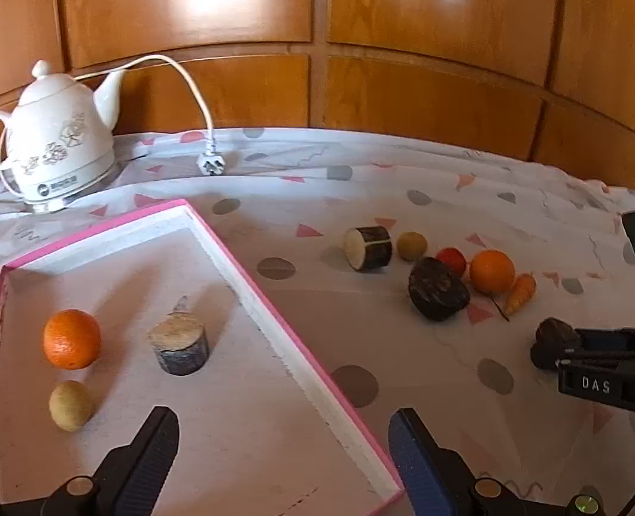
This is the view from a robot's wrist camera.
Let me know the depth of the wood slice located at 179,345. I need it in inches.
7.5 in
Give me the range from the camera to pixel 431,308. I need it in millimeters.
257 mm
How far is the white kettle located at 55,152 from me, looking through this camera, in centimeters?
35.2 cm
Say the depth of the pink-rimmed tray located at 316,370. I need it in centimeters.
18.0 cm
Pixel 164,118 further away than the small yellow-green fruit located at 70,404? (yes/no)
Yes
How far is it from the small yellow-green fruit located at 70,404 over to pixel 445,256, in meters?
0.296 m
